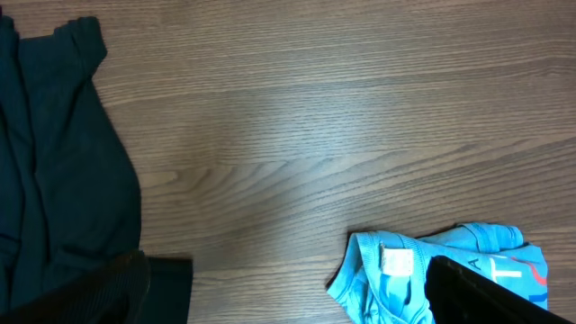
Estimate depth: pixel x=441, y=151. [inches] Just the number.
14.4
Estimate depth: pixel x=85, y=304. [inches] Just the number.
2.6
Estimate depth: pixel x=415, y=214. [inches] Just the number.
14.4
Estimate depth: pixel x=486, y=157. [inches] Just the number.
14.6
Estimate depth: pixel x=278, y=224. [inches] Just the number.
13.9
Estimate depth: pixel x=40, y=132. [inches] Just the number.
12.7
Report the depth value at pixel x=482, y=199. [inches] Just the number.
14.6
